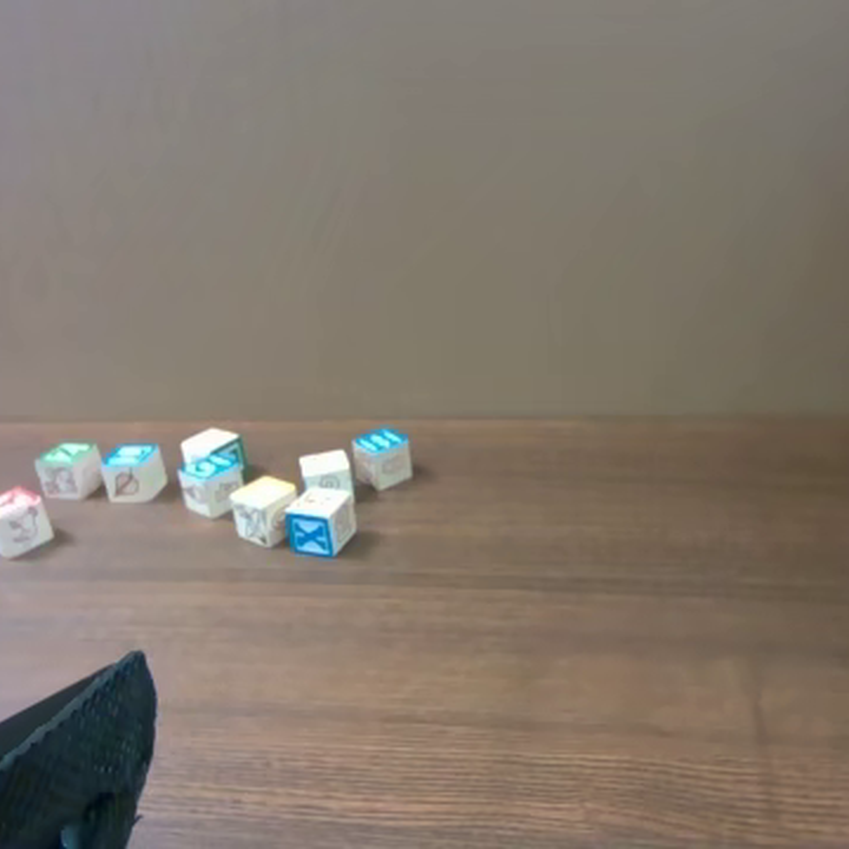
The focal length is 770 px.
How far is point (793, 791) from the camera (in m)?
0.30
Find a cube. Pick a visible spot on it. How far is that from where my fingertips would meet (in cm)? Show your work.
Where the fingertips would meet: at (521, 702), depth ≈ 9.5 cm
Cube: at (15, 527), depth ≈ 47.3 cm
Ahead = object depth - fingertip depth = 47.3 - 9.5 = 37.8 cm
Right of the fingertips ≈ -31.7 cm
Down from the fingertips ≈ 3.1 cm
Straight-line distance = √(ahead² + right² + down²) = √(37.8² + (-31.7)² + 3.1²) = 49.4 cm
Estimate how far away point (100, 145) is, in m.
0.57
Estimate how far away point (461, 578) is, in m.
0.44
